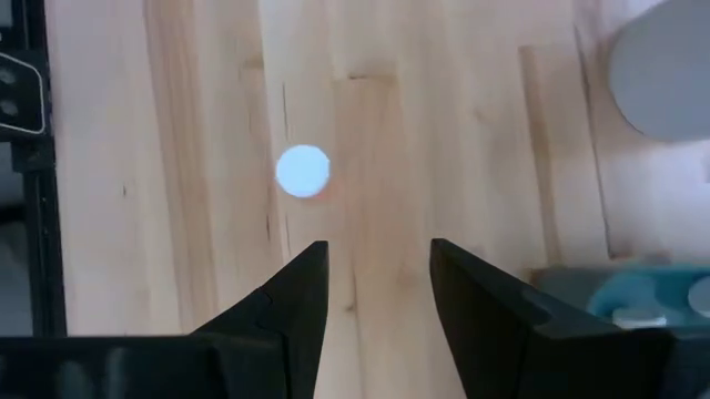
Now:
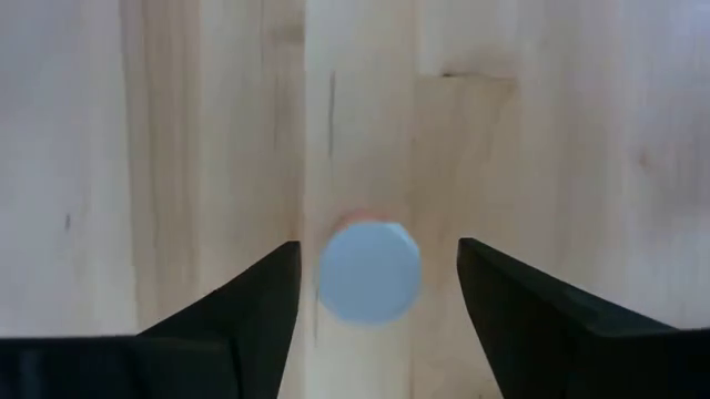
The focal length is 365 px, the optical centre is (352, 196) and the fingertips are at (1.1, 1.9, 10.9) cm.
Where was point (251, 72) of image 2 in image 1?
[233, 89]
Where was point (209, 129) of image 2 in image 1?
[210, 127]
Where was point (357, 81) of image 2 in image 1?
[298, 87]
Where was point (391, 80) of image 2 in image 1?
[318, 84]
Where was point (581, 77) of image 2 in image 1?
[434, 67]
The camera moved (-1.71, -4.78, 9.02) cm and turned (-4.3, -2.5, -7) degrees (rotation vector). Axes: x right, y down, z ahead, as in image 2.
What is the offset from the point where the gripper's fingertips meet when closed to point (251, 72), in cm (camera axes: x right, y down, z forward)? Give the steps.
Same point in image 1: (233, 89)
Lens distortion: small, but the parallax is too slight for a reliable depth
Estimated depth ~ 14.8 cm
Right of the camera = (x - centre x) * depth / focal length = (251 - 352) * 14.8 / 365 = -4.1 cm
Down from the camera = (y - centre y) * depth / focal length = (72 - 196) * 14.8 / 365 = -5.0 cm
Offset = (right, down, depth) - fingertips = (-4.1, -5.0, 14.8) - (1.1, 1.9, 10.9) = (-5.2, -6.9, 3.9) cm
Would closing now pinch that exact spot? no
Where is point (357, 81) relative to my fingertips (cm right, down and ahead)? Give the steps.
Same point in image 1: (298, 87)
Lens distortion: small
With the camera's turn undone = (298, 87) rotated by (4.3, 2.5, 7) degrees = (329, 52)
Parallax in y = 52 - 81 = -29 px
Pixels from centre = 52 - 196 = -144 px
Depth = (focal length * move down - pixels from centre * move ahead) / parallax = (365 * (-4.78) - (-144) * 9.02) / (-29) = (-1744.7 - (-1298.88)) / (-29) = -445.82 / (-29) = 15.4 cm
Right of the camera = (x - centre x) * depth / focal length = (357 - 352) * 15.4 / 365 = 0.2 cm
Down from the camera = (y - centre y) * depth / focal length = (81 - 196) * 15.4 / 365 = -4.9 cm
Offset = (right, down, depth) - fingertips = (0.2, -4.9, 15.4) - (1.1, 1.9, 10.9) = (-0.9, -6.8, 4.5) cm
Would closing now pinch that exact spot? no
